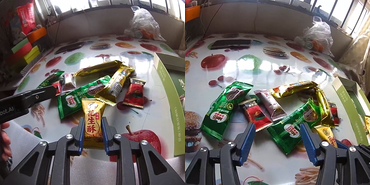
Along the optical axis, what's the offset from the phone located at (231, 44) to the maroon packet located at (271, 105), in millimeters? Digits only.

-151

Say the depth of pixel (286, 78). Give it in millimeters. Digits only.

269

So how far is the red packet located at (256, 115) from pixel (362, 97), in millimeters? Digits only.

406

